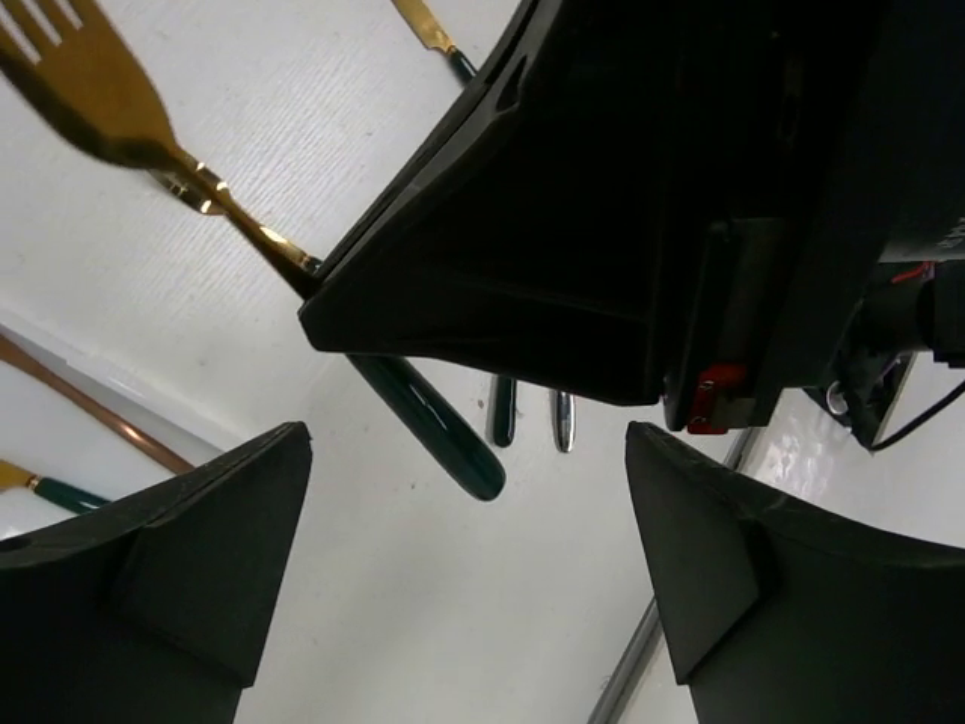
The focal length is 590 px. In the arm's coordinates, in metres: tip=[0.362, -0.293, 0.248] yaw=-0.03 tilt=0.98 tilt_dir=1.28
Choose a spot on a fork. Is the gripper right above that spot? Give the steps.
Fork: at (131, 128)
Spot straight below the gripper: (440, 430)
Error right in the picture: about -0.071 m
Error up in the picture: about 0.059 m
Picture right, in the arm's axes = (cos(yaw), sin(yaw)) = (cos(-0.03), sin(-0.03)) = (1.000, -0.030)
Picture up, in the arm's axes = (-sin(yaw), cos(yaw)) = (0.030, 1.000)
Move = error right * picture right + error up * picture up = -0.071 * (1.000, -0.030) + 0.059 * (0.030, 1.000) = (-0.069, 0.061) m
New position = tip + move = (0.362, -0.293) + (-0.069, 0.061) = (0.293, -0.232) m
Distance to move = sqrt((-0.069)^2 + 0.061^2) = 0.092 m
Lined up (within 0.02 m)? 0.092 >= 0.02, so no
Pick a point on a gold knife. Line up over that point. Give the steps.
Gold knife: at (460, 64)
Spot straight below the gripper: (440, 430)
Error right in the picture: about 0.074 m
Error up in the picture: about 0.228 m
Picture right, in the arm's axes = (cos(yaw), sin(yaw)) = (cos(-0.03), sin(-0.03)) = (1.000, -0.030)
Picture up, in the arm's axes = (-sin(yaw), cos(yaw)) = (0.030, 1.000)
Move = error right * picture right + error up * picture up = 0.074 * (1.000, -0.030) + 0.228 * (0.030, 1.000) = (0.081, 0.226) m
New position = tip + move = (0.362, -0.293) + (0.081, 0.226) = (0.443, -0.067) m
Distance to move = sqrt(0.081^2 + 0.226^2) = 0.240 m
Lined up already (within 0.02 m)? 0.240 >= 0.02, so no
